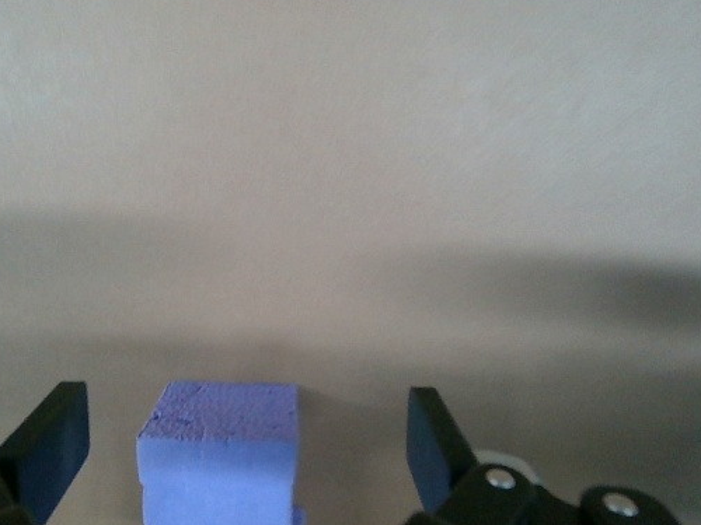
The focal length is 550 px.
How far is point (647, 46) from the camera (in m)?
0.24
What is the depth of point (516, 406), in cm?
25.3
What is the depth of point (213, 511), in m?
0.20
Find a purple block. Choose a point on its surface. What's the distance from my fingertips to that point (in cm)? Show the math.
Where the fingertips would meet: at (249, 414), depth: about 16.4 cm
Purple block: at (216, 455), depth: about 19.9 cm
Forward = object depth - fingertip depth = 19.9 - 16.4 = 3.5 cm
Right of the fingertips: about -1.4 cm
Down from the fingertips: about 2.9 cm
Total distance = sqrt(forward^2 + right^2 + down^2) = sqrt(3.5^2 + (-1.4)^2 + 2.9^2) = 4.8 cm
